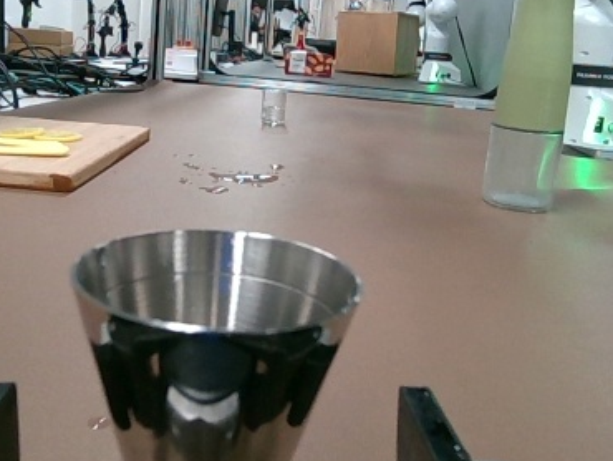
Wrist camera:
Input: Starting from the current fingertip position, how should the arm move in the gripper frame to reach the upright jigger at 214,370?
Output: right 0.003 meters, then up 0.025 meters, then back 0.041 meters
